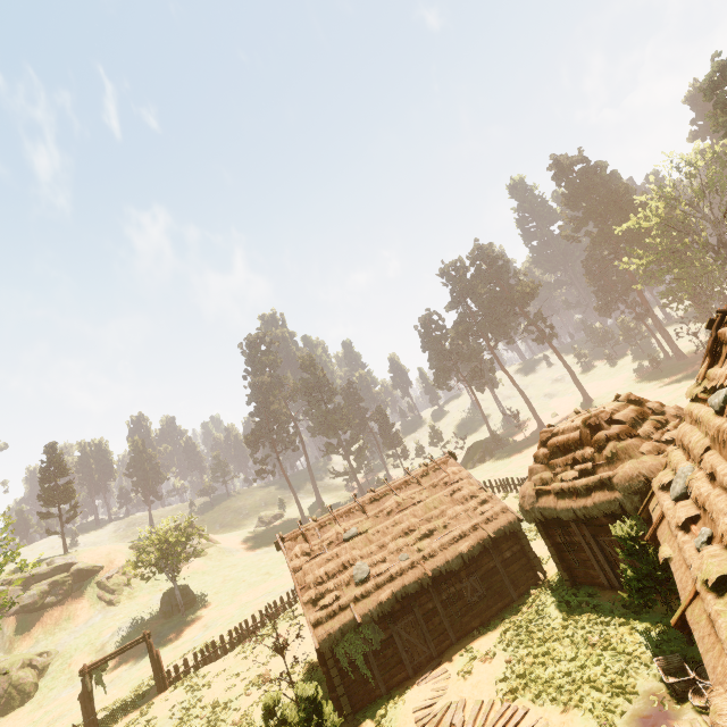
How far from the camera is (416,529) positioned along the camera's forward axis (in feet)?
68.0

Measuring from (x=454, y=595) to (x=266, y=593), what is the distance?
1056 inches

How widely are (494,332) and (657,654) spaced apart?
6189 cm

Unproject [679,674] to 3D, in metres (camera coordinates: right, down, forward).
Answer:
(8.58, 8.43, 9.86)

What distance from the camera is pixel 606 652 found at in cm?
1179

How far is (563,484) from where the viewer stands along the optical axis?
603 inches

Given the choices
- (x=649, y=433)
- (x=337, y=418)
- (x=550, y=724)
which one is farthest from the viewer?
(x=337, y=418)

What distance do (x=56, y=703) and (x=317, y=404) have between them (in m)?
52.2

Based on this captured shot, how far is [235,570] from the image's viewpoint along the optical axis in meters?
49.0

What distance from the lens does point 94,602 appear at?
146 feet

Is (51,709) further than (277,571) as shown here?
No

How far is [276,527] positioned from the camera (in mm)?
70625

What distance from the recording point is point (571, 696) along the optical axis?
10906 millimetres

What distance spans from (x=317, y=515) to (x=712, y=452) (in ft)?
235

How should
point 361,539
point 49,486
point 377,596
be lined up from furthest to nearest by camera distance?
point 49,486 → point 361,539 → point 377,596

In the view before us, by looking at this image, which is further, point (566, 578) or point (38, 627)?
point (38, 627)

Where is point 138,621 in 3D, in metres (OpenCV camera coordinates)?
(-24.60, 28.19, 39.66)

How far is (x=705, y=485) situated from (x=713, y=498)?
1.19 m

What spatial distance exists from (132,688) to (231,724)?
13.2m

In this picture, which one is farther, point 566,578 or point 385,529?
point 385,529

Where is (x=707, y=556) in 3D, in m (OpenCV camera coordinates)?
(6.07, 3.40, 6.42)

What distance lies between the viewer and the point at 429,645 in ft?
57.5

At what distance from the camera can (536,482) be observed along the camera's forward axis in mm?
16828
